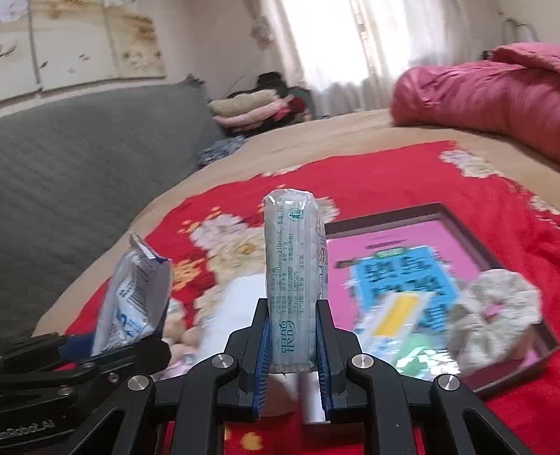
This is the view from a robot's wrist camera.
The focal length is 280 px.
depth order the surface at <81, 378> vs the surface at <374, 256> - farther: The surface at <374, 256>
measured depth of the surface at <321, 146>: 107.1 cm
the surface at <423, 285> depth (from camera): 28.9 cm
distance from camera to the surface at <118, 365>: 10.4 cm
